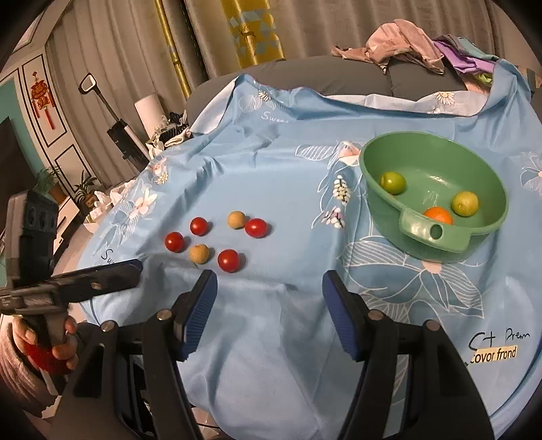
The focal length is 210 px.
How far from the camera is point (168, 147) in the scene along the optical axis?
0.749 metres

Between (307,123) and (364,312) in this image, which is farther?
(307,123)

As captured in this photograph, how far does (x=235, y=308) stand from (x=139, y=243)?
251 mm

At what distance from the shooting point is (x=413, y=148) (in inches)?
9.99

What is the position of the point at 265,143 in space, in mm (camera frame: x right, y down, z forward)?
(-16, -175, 444)

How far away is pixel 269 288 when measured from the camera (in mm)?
179

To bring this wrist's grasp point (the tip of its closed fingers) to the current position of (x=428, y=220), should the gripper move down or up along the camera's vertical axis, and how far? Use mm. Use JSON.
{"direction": "up", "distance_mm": 37}

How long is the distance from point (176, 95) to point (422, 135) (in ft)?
4.611

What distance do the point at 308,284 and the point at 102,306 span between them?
32.1cm

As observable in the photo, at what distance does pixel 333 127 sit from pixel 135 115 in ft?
5.021

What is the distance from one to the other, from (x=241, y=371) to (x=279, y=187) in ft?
0.923

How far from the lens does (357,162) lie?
0.291 meters

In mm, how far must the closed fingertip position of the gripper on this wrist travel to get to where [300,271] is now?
92

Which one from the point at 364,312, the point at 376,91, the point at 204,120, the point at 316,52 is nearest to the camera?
the point at 364,312

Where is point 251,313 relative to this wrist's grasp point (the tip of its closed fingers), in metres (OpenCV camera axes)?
(-0.022, 0.055, 0.063)

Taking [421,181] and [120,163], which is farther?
[120,163]

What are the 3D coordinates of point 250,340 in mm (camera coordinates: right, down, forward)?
(-21, 113, 173)

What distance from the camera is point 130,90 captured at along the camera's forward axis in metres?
1.050

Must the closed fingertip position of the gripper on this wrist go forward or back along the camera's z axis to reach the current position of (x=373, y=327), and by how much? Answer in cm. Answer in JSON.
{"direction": "back", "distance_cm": 6.5}

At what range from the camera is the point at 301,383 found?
0.416ft

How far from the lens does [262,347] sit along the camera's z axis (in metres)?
0.166

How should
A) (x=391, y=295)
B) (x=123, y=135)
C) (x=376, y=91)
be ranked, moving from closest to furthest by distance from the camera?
(x=391, y=295) → (x=376, y=91) → (x=123, y=135)

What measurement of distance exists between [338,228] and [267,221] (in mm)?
114

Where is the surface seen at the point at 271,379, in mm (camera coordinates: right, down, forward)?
(0, 137, 142)

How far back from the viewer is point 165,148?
753 millimetres

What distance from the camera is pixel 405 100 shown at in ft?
1.331

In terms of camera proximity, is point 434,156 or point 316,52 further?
point 316,52
